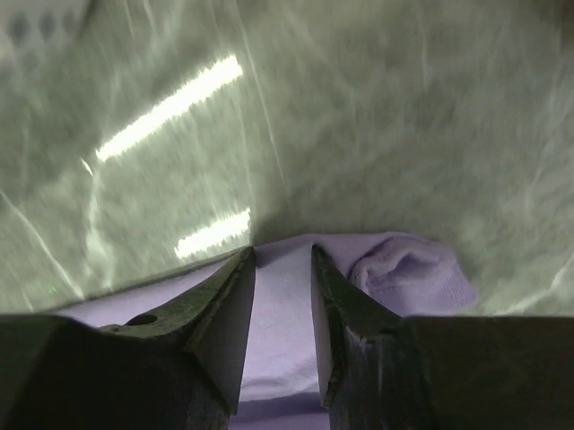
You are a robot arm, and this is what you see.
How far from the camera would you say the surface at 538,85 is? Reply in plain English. By my estimate, the surface at 538,85 is 11.1 centimeters from the camera.
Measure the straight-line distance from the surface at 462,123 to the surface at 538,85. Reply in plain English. The segment joining the surface at 462,123 and the surface at 538,85 has a length of 2.4 centimeters.
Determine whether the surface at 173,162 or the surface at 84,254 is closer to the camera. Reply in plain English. Of the surface at 173,162 and the surface at 84,254, the one in front from the camera's view is the surface at 173,162.
